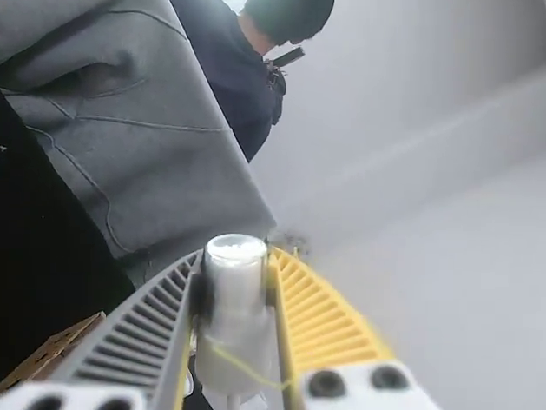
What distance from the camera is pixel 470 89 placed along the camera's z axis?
1.786 metres

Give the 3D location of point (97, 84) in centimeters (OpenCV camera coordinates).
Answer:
(-26.5, -18.2, 59.0)

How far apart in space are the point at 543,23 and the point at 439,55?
468 millimetres

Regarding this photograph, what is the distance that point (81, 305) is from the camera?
1.293 feet

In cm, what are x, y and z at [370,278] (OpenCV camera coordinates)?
(34.6, 26.1, 141.7)

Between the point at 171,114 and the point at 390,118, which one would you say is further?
the point at 390,118

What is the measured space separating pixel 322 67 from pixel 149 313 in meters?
1.761

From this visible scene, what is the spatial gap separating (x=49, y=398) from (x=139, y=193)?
2.080 ft

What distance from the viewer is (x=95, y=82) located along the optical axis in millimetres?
588

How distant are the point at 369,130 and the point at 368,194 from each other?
1.006 ft

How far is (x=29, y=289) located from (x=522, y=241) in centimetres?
134.0

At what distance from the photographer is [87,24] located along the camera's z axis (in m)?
0.557

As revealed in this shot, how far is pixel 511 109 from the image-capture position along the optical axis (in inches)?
68.17

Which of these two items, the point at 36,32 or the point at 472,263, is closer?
the point at 36,32

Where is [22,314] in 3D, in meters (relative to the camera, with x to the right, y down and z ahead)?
(-0.204, 0.089, 0.317)

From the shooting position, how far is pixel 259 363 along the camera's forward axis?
0.412 ft

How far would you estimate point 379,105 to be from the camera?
1790 millimetres

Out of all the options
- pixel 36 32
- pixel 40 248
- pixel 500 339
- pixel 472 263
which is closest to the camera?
pixel 40 248

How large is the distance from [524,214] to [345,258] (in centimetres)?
62.5

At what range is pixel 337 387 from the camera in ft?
0.250

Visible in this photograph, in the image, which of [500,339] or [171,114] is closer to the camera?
[171,114]

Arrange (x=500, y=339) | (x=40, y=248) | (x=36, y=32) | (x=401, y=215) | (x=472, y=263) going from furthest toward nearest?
(x=401, y=215)
(x=472, y=263)
(x=500, y=339)
(x=36, y=32)
(x=40, y=248)

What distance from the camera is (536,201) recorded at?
136.9 centimetres
